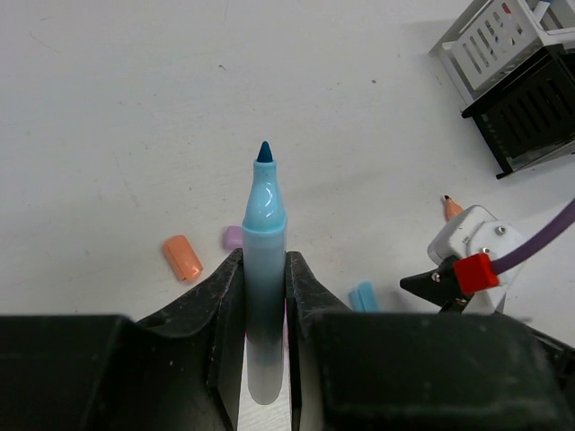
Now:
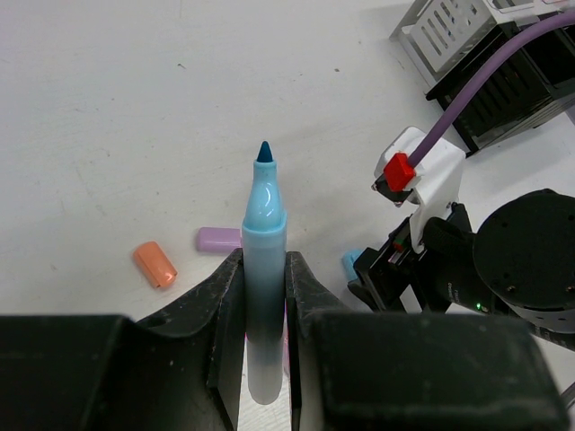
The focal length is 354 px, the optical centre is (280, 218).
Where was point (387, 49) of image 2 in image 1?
[426, 64]
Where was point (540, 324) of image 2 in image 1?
moved
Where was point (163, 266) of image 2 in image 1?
[189, 260]
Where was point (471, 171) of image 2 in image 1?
[501, 193]
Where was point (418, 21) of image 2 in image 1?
[460, 37]
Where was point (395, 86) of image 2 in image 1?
[431, 101]
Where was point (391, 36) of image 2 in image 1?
[430, 51]
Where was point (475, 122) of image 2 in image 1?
[511, 143]
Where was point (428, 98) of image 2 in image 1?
[463, 115]
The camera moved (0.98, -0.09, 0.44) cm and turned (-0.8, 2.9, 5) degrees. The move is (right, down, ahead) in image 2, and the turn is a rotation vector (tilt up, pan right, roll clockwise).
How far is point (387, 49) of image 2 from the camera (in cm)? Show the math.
Same point in image 1: (426, 64)
Lens distortion: small
Without the rotation = (426, 64) rotated by (0.8, -2.9, -5) degrees = (392, 50)
Disparity in x = 392 - 387 = 5 px, too small to triangulate
Depth ≈ 52.1 cm
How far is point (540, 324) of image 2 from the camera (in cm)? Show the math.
Same point in image 1: it moved, so can't triangulate
Depth ≈ 18.2 cm
